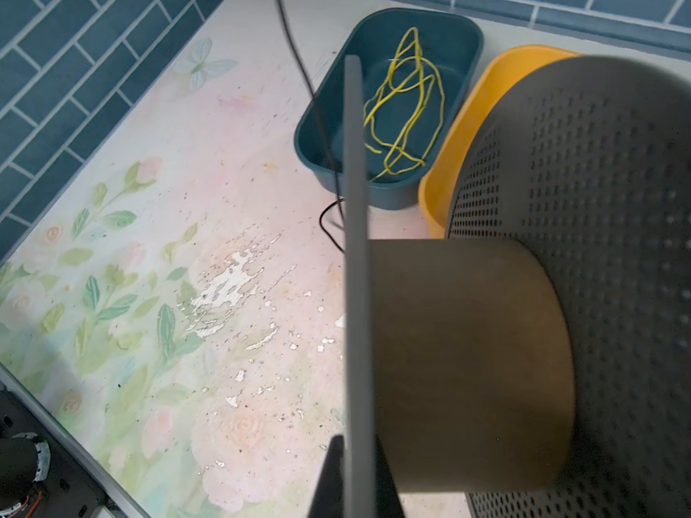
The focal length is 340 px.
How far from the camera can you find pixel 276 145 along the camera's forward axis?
47.6 cm

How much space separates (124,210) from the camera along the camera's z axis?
1.595ft

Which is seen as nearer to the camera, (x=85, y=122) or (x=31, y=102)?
(x=31, y=102)

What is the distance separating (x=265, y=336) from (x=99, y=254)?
0.28 metres

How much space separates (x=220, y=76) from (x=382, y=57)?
0.27 meters

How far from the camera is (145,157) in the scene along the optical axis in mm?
516

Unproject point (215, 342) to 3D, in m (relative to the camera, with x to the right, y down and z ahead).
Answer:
(-0.148, 0.089, 0.387)

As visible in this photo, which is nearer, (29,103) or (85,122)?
(29,103)

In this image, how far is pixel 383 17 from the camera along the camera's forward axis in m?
0.44

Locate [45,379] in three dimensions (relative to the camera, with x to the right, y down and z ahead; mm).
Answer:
(-361, 136, 411)

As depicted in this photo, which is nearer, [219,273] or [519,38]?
[219,273]

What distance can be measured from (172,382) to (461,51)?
0.52 meters

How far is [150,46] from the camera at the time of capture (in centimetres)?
60.5

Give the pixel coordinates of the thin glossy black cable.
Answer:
(285,24)

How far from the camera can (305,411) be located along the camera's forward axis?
342 mm

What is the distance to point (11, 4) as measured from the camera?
44.4 centimetres

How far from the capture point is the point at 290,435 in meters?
0.34

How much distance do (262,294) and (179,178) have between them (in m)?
0.22
